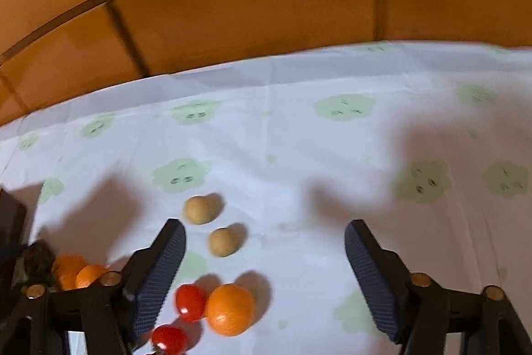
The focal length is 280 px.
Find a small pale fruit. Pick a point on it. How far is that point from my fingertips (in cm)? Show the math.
Where the fingertips would meet: at (266, 224), depth ≈ 12.9 cm
Small pale fruit: at (223, 243), depth ≈ 21.0 cm
Ahead = object depth − fingertip depth = 21.0 − 12.9 = 8.1 cm
Right of the fingertips ≈ -3.3 cm
Down from the fingertips ≈ 3.9 cm
Total distance = √(ahead² + right² + down²) = √(8.1² + (-3.3)² + 3.9²) = 9.6 cm
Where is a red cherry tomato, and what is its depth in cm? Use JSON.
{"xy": [191, 298], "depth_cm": 18.0}
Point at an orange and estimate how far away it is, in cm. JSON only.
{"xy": [231, 304], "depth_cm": 16.7}
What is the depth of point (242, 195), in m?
0.254
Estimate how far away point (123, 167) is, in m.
0.303
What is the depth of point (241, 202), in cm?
25.0
